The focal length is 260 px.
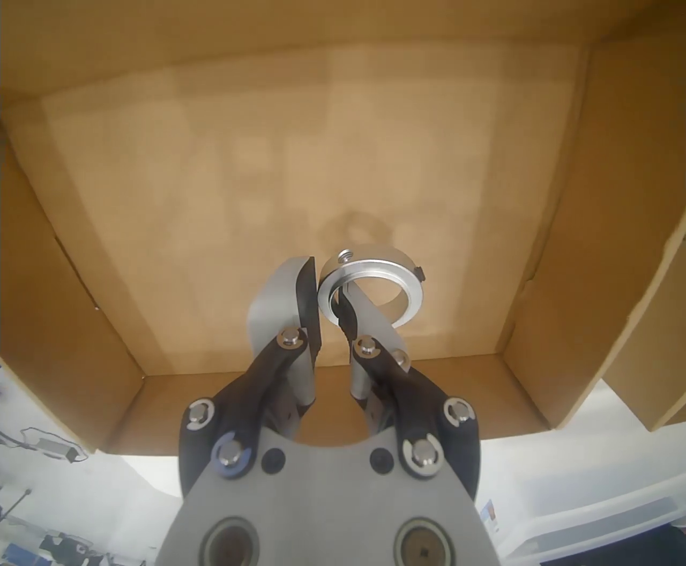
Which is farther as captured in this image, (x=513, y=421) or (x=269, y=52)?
(x=513, y=421)

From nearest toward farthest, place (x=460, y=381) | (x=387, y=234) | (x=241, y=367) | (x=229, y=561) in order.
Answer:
(x=229, y=561), (x=387, y=234), (x=460, y=381), (x=241, y=367)

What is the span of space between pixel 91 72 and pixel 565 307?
0.269 meters

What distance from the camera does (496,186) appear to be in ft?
0.458

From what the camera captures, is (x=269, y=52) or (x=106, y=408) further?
(x=106, y=408)

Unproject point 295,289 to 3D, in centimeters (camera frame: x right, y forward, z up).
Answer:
(-1.5, 10.3, -0.2)

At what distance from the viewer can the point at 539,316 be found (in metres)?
0.161

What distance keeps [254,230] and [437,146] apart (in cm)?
11.0

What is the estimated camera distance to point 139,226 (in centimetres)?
14.8

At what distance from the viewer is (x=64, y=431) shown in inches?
5.72

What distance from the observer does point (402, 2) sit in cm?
9.0

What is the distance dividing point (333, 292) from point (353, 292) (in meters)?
0.011

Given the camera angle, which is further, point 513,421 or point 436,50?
point 513,421

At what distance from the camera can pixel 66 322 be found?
14.9 centimetres

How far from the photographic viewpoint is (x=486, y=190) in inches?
5.53

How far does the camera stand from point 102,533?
219.1 centimetres

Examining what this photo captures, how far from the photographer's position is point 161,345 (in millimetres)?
195

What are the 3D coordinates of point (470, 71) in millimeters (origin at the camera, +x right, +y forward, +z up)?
(65, 113, 99)

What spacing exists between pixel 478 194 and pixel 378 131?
0.067 meters

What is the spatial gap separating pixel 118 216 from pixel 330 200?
12.4cm

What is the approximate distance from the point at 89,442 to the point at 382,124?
262mm

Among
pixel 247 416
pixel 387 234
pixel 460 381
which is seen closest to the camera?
pixel 247 416

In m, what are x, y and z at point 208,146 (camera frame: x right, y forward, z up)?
(-0.063, 0.128, 0.070)
